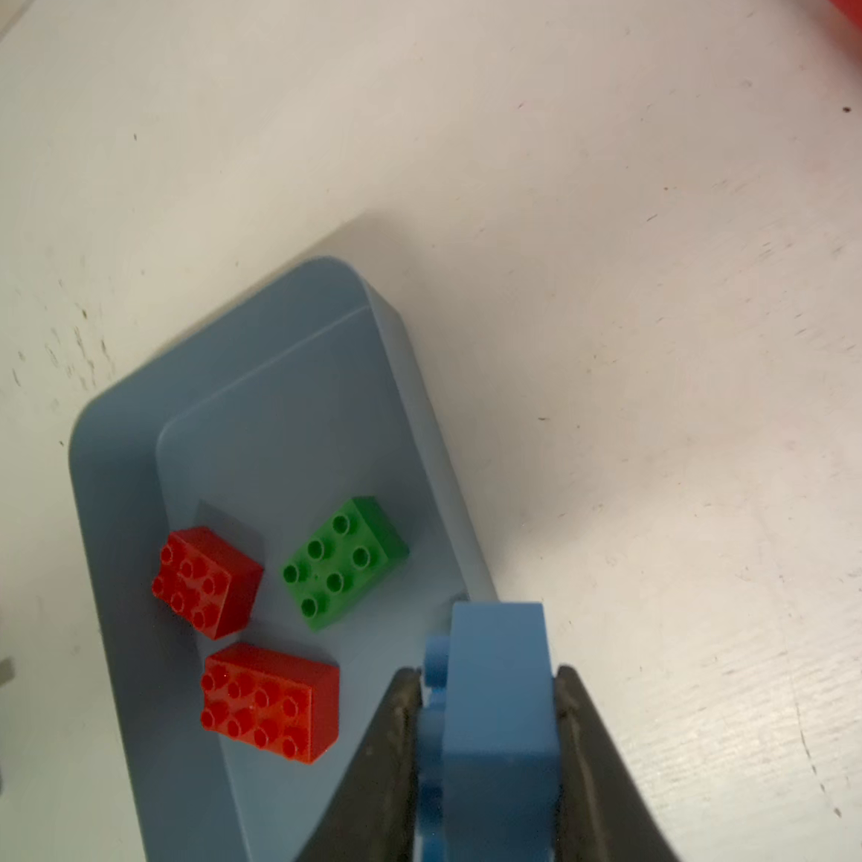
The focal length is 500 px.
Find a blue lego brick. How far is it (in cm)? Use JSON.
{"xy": [494, 711], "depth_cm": 7.8}
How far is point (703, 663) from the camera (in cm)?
18.8
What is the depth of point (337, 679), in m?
0.235
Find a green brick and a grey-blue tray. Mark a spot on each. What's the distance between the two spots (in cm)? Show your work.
Green brick: pixel (342, 562), depth ≈ 21.8 cm
Grey-blue tray: pixel (115, 473), depth ≈ 26.8 cm
Offset in the image plane ≈ 14.0 cm
Depth offset = 26.8 - 21.8 = 5.0 cm
Distance = √(offset in the image plane² + depth offset²) = √(14.0² + 5.0²) = 14.9 cm
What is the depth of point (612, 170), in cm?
21.1
